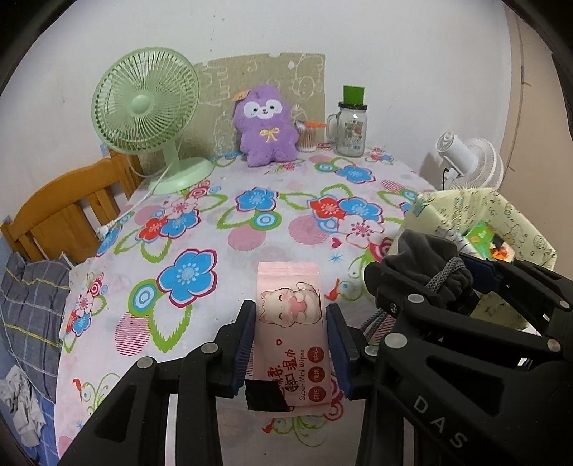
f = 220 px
**Question:** What's the depth of the green desk fan at (150, 118) in this frame?
**Answer:** The estimated depth of the green desk fan at (150, 118) from the camera is 27.6cm.

**Question:** Tell me the distance from the viewpoint to the pouch at (429, 265).
**Answer:** Relative to the camera, the pouch at (429, 265) sits at a depth of 9.5cm.

**Question:** Has the purple plush toy at (266, 125) got more than 92cm of space between it and the camera?
**Answer:** no

**Question:** Work out which of the spot at (249, 190) and the cotton swab tub at (306, 138) is closer to the camera.
**Answer:** Comparing how far the spot at (249, 190) and the cotton swab tub at (306, 138) are from the camera, the nearer is the spot at (249, 190).

